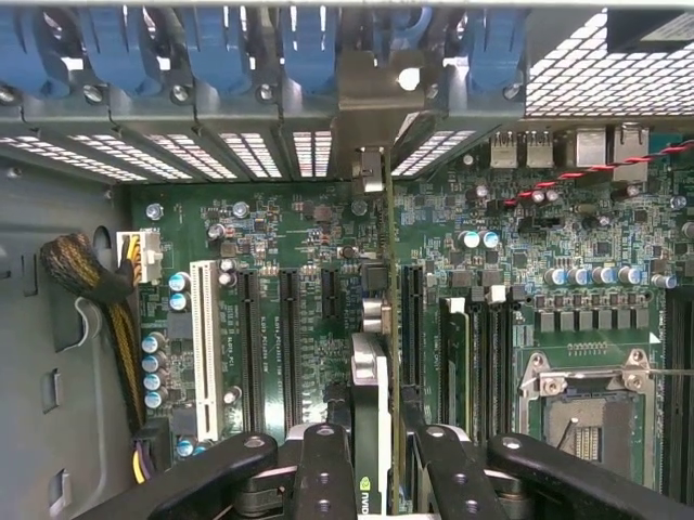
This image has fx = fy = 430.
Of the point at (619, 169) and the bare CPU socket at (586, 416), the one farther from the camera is the bare CPU socket at (586, 416).
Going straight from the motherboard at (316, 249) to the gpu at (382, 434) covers 4 inches.
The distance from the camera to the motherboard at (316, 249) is 8 inches.
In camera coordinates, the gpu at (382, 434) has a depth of 5 inches.
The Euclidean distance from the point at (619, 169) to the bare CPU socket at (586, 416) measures 5 inches.
